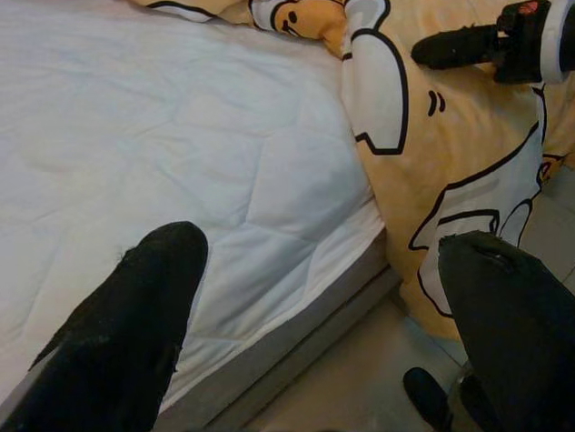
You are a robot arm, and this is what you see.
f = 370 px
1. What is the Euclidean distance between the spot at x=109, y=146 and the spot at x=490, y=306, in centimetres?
33.7cm
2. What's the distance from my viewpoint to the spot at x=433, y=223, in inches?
14.7in
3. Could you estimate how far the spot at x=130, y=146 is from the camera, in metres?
0.333m
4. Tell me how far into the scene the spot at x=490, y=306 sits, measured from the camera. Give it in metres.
0.075m
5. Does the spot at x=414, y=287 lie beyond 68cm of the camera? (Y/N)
N
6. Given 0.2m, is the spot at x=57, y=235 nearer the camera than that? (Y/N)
N
